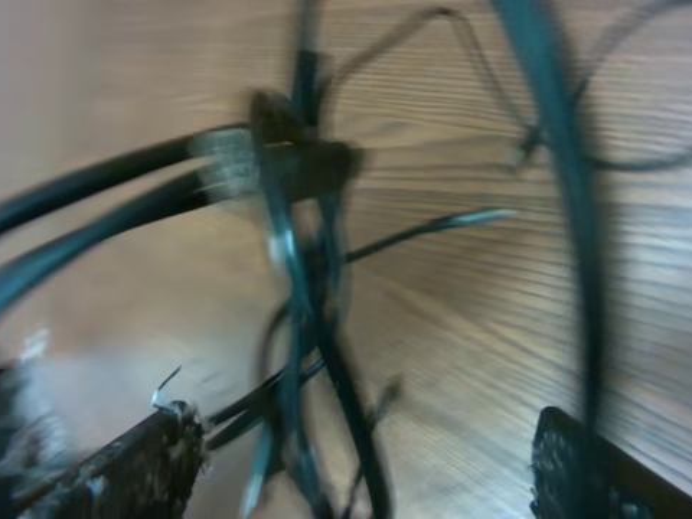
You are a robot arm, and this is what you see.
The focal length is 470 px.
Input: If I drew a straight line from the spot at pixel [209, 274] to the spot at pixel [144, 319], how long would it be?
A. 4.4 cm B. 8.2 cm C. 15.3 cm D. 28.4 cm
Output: C
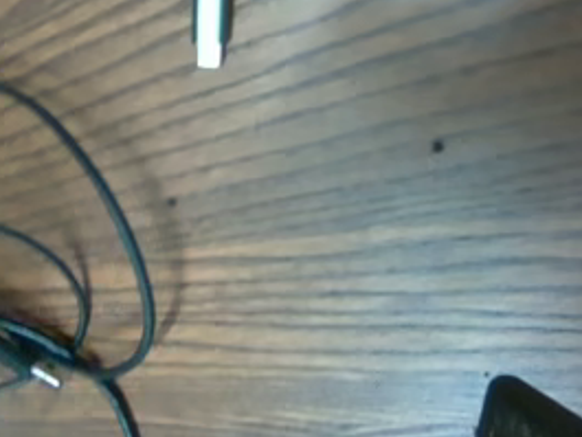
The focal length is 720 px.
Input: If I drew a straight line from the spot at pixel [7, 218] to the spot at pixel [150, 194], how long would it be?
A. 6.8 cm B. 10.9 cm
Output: A
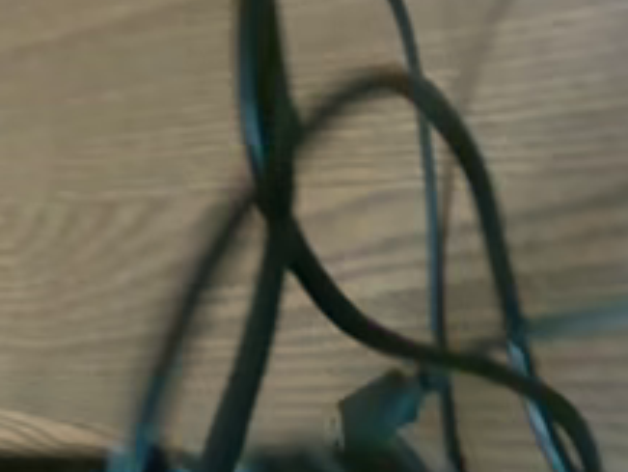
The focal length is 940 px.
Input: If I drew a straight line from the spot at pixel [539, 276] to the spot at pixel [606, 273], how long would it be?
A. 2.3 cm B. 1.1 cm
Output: A
